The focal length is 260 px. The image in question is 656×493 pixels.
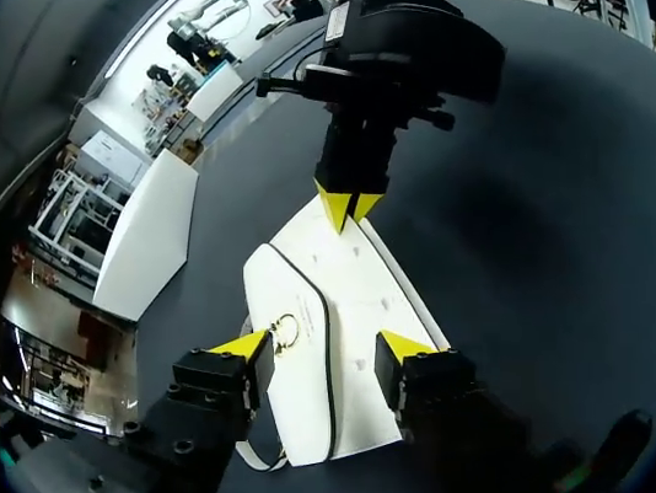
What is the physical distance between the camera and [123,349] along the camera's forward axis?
8.925ft

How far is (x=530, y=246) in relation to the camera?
160mm

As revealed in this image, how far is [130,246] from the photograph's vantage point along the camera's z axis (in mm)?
413

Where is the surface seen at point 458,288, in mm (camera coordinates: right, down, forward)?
(102, 33, 184)

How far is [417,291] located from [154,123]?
231.12 inches

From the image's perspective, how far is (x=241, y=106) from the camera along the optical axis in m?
0.95

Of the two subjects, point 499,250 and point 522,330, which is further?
point 499,250

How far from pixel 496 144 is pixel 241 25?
5.31 metres

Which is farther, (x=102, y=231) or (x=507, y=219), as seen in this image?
(x=102, y=231)

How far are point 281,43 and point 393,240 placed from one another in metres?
1.74

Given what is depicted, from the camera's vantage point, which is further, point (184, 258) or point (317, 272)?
point (184, 258)

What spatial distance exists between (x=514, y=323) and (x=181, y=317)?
18.86 inches

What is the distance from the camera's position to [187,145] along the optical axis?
438.1cm

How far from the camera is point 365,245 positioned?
0.18 metres

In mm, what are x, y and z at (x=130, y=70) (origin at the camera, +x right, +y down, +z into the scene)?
(-3974, -3549, 3169)

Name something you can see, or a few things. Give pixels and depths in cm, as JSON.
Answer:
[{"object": "bag", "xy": [354, 306], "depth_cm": 16.5}]

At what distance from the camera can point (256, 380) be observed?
0.09 meters

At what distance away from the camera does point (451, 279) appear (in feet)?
0.62
